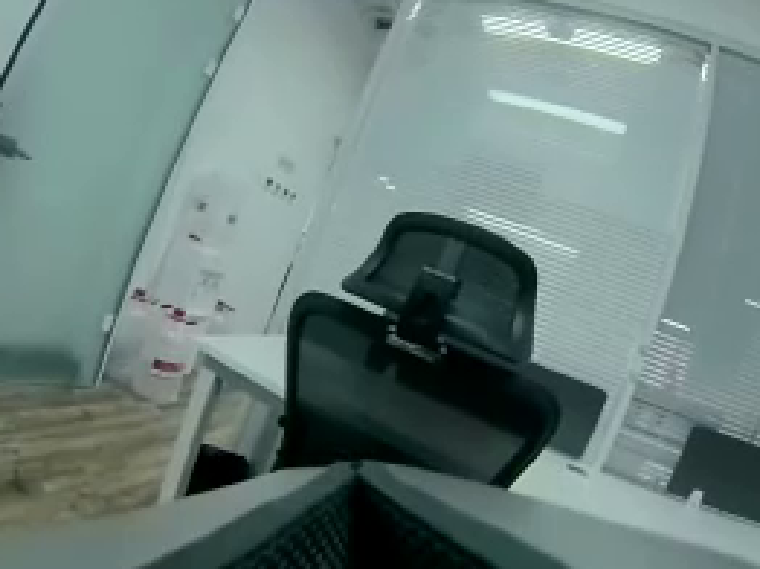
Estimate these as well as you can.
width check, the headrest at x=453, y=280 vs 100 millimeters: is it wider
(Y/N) Y
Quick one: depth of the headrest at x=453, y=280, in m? roughly 0.683 meters
